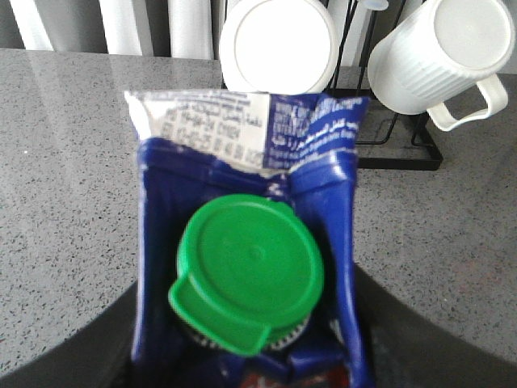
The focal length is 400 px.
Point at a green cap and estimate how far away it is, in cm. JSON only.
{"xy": [248, 283], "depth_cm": 8.0}
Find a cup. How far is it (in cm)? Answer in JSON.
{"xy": [451, 46], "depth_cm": 29.9}
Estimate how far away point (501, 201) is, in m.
0.387
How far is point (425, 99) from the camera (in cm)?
34.9
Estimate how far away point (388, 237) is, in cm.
34.4
